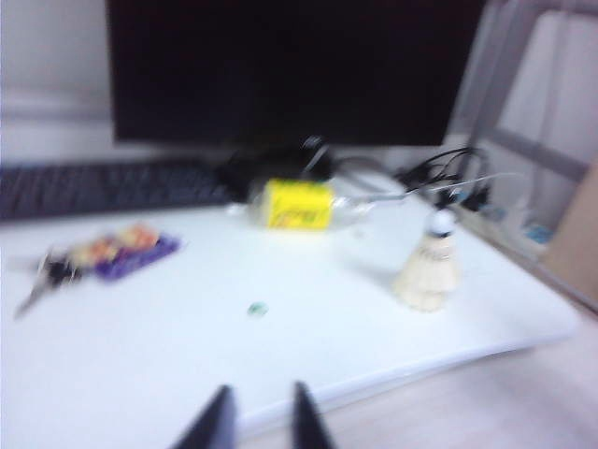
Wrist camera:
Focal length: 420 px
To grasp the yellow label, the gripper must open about 88 mm.
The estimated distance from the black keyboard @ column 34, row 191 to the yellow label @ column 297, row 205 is 308 mm.
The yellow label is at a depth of 553 mm.
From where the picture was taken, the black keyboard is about 490 mm away.
